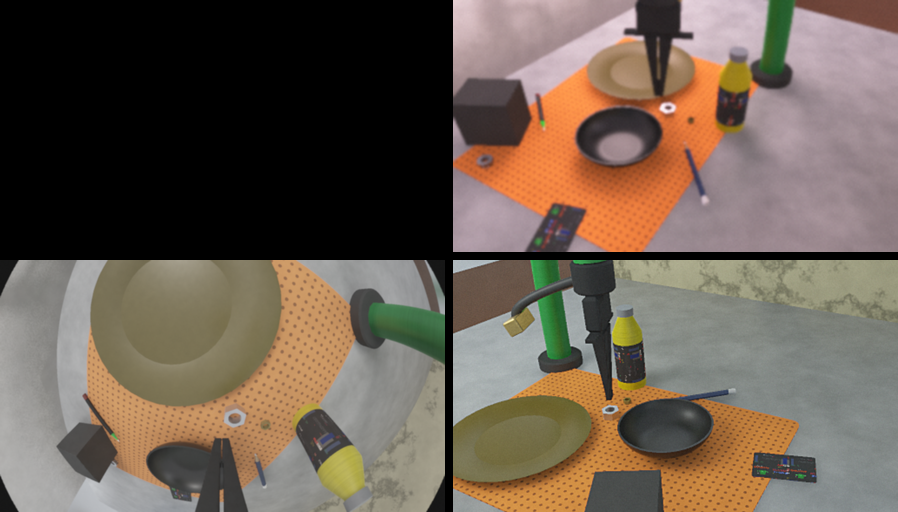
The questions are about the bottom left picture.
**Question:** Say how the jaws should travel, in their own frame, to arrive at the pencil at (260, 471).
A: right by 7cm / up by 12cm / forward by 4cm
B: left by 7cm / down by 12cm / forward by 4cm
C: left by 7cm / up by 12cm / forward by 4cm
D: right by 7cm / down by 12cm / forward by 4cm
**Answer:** D: right by 7cm / down by 12cm / forward by 4cm

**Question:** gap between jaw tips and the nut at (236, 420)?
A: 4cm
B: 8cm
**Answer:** A: 4cm

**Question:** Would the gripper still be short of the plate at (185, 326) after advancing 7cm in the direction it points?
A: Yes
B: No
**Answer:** B: No

